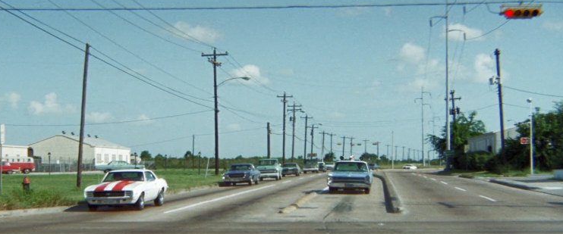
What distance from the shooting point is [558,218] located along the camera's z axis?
52.1 ft

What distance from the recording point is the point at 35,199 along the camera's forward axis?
19961 mm

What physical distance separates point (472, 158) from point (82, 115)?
47856 millimetres

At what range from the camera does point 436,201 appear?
22440 millimetres

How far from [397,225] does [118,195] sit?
9.21 m

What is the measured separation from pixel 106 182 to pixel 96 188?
2.63 ft

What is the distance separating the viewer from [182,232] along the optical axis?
42.6ft

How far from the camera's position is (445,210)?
18.8 metres

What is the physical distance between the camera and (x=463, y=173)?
60.0 metres

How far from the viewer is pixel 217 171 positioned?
50.5 metres

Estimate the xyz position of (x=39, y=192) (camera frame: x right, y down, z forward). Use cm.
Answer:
(-859, 269, 2066)

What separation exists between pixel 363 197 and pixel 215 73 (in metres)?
27.3

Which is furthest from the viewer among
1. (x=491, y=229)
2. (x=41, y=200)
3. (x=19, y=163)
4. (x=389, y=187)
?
(x=19, y=163)

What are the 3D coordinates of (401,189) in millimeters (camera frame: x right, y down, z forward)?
(6200, 3768, 31106)

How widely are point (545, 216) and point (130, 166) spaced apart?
50.2 meters

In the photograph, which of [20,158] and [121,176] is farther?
[20,158]

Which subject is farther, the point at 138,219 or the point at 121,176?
the point at 121,176

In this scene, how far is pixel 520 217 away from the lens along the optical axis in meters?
16.1

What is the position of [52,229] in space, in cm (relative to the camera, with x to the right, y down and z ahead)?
(-538, 266, 1370)

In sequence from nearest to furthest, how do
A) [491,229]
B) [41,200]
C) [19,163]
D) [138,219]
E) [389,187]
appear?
[491,229] < [138,219] < [41,200] < [389,187] < [19,163]

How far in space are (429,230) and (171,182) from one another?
89.5 ft

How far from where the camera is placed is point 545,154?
168 feet

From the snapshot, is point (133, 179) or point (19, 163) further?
point (19, 163)
